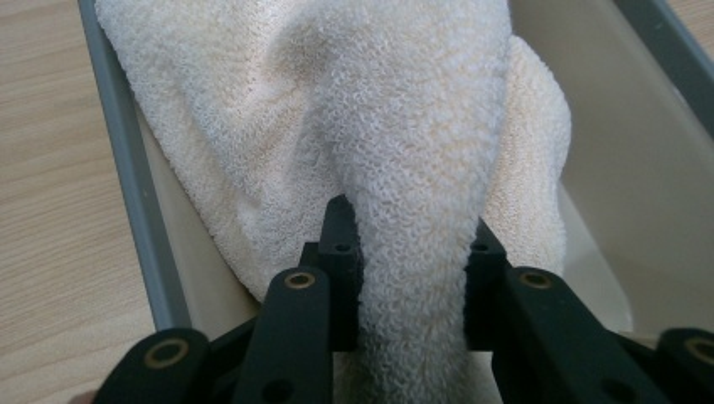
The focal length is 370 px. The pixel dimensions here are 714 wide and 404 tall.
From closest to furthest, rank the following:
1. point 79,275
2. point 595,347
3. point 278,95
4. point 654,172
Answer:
point 595,347, point 278,95, point 654,172, point 79,275

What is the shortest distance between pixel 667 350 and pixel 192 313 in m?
0.09

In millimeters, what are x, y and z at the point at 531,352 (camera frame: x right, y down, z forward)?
(28, 24, 58)

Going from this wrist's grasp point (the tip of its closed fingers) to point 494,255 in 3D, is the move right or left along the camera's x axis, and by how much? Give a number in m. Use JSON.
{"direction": "right", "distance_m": 0.017}

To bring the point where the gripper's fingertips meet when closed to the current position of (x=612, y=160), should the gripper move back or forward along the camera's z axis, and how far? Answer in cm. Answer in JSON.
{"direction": "forward", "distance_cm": 5.7}

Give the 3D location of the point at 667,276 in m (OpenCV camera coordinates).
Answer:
(0.142, 0.034, 0.164)

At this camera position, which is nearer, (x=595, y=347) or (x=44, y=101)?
(x=595, y=347)

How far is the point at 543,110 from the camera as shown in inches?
4.32

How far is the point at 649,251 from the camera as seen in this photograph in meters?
0.17

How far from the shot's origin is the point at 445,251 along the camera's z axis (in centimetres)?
7.3

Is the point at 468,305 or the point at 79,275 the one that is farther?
the point at 79,275

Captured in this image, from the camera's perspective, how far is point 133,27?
92 millimetres

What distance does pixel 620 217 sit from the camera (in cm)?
17.6

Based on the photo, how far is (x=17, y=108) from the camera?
0.20m

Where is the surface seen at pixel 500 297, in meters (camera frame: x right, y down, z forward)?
(0.029, 0.019, 0.073)

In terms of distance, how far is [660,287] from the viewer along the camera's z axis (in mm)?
168

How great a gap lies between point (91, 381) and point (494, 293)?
18.9 centimetres

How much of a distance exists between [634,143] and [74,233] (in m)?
0.27

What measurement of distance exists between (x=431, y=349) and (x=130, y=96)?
0.10 meters

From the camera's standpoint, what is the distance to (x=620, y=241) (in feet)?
0.59

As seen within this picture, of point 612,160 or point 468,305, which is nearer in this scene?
point 468,305

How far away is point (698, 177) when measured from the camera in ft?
0.45

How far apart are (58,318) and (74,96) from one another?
0.12 metres

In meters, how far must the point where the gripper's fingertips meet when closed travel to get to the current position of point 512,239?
0.04

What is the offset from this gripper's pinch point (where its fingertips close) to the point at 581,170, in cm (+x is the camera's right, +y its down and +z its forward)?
(10.7, -2.2, 7.5)

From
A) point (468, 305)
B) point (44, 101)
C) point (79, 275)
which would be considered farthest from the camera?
point (44, 101)

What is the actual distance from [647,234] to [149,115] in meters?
0.20
